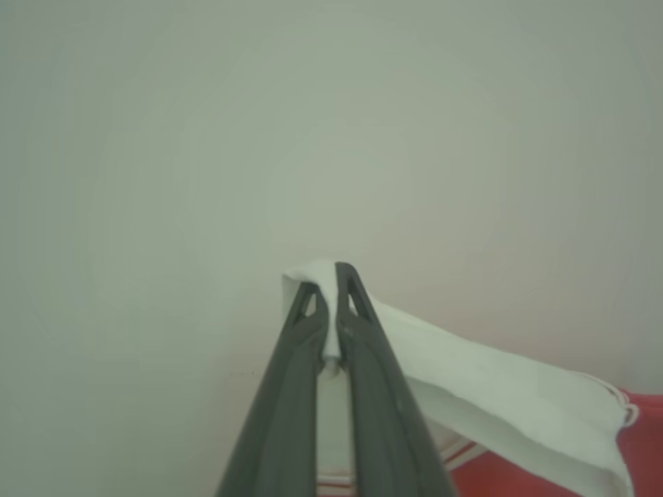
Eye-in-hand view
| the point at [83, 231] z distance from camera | 170 mm |
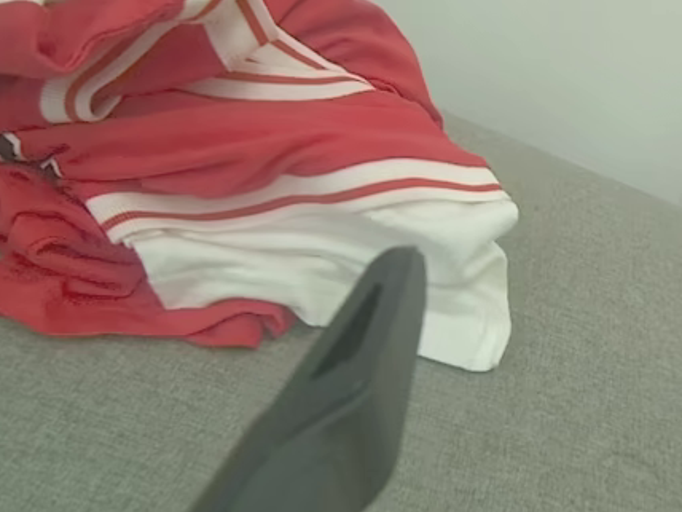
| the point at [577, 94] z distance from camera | 615 mm |
